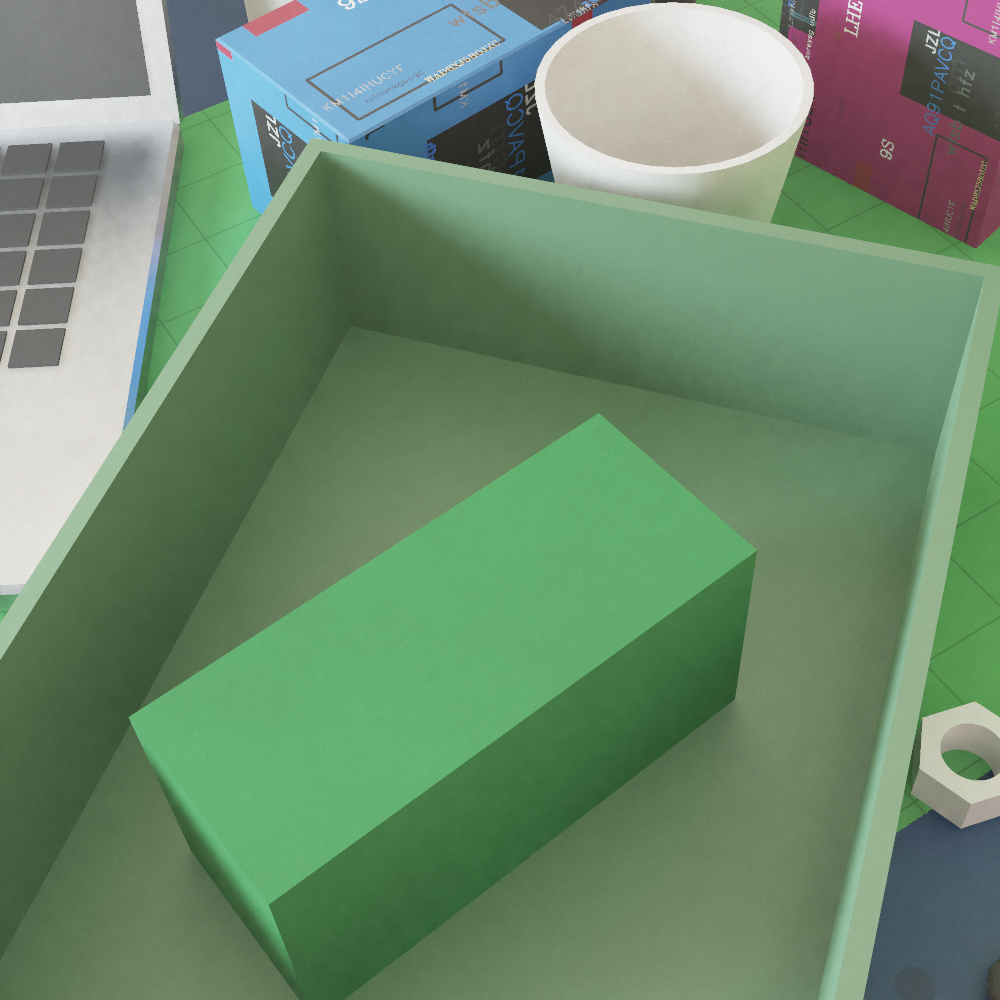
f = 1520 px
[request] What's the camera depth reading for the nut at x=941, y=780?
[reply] 37.7 cm.
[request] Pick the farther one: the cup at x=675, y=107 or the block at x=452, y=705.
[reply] The cup.
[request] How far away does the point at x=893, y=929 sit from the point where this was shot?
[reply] 36.9 cm.
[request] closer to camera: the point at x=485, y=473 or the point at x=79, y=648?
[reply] The point at x=79, y=648.
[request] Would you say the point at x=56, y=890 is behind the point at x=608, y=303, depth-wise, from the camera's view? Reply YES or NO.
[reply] NO.
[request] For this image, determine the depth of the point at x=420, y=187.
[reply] 44.1 cm.
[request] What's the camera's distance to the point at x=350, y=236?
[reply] 46.7 cm.
